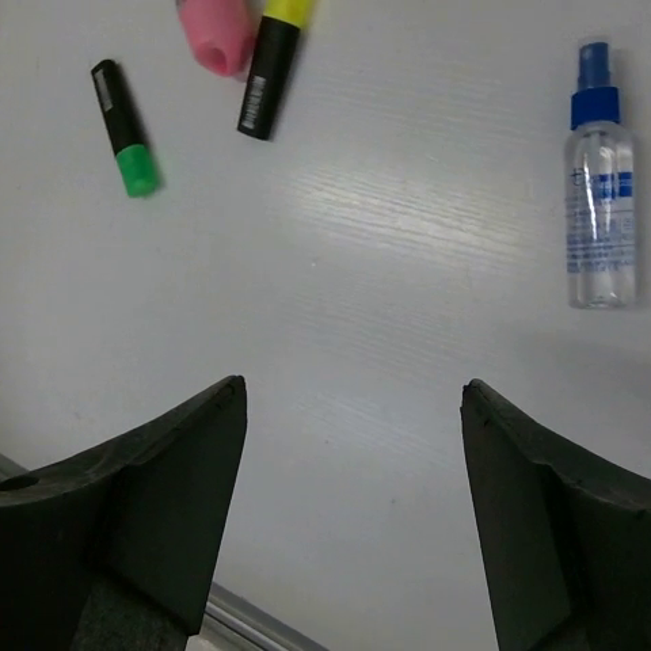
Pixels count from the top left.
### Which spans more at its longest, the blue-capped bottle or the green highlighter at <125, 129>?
the blue-capped bottle

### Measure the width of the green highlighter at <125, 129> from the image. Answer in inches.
1.0 inches

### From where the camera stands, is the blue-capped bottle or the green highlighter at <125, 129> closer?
the blue-capped bottle

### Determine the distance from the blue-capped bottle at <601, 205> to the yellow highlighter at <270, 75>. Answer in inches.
8.6 inches

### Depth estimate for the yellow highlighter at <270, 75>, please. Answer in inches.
13.3 inches

